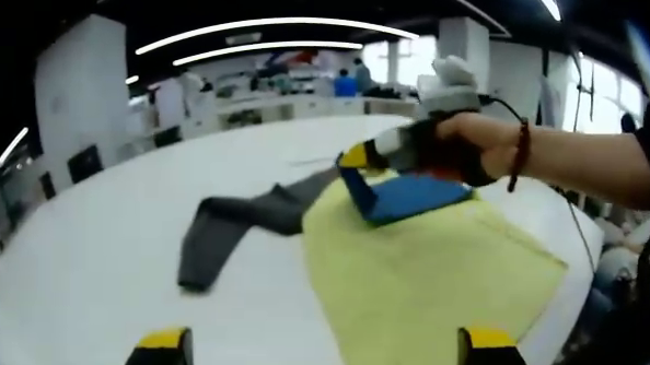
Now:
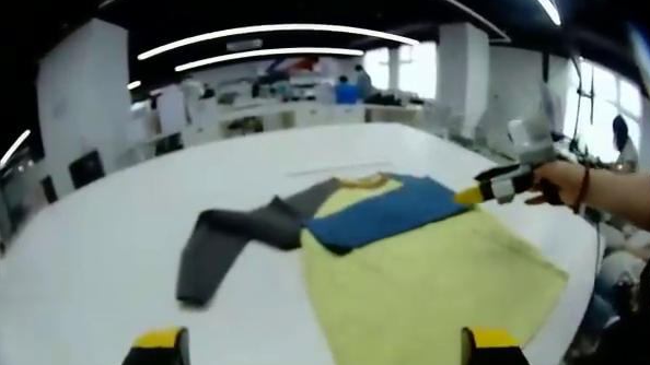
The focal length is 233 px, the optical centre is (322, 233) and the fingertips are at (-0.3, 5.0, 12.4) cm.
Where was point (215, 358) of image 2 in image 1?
[217, 344]
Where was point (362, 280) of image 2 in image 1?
[363, 265]
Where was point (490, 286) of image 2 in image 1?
[489, 276]
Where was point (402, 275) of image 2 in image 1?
[402, 261]
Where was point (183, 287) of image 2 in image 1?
[184, 274]
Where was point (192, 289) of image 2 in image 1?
[193, 275]
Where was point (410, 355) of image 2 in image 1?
[411, 340]
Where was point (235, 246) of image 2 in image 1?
[237, 232]
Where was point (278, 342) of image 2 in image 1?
[281, 326]
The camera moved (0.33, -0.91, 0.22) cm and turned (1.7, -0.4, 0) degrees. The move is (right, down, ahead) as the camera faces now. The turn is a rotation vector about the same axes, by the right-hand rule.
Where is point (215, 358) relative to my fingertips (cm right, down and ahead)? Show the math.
Same point in image 1: (217, 344)
Lens distortion: too large to triangulate
Depth: about 17.5 cm
Right of the camera: about -9.9 cm
Down from the camera: about 11.6 cm
From the fingertips = (right, down, depth) - fingertips = (-9.9, 11.6, 17.5) - (-0.3, 5.0, 12.4) = (-9.6, 6.6, 5.1) cm
Between the fingers? no
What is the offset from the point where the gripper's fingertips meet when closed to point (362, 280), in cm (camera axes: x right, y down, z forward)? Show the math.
Same point in image 1: (363, 265)
Lens distortion: small
Corrected for the turn = (363, 265) rotated by (-1.7, 0.4, 0) degrees = (365, 272)
Shift in y = 272 - 280 = -8 px, too small to triangulate
Depth: about 25.6 cm
Right of the camera: about 4.5 cm
Down from the camera: about 5.3 cm
From the fingertips = (right, down, depth) - fingertips = (4.5, 5.3, 25.6) - (-0.3, 5.0, 12.4) = (4.8, 0.3, 13.2) cm
Between the fingers? no
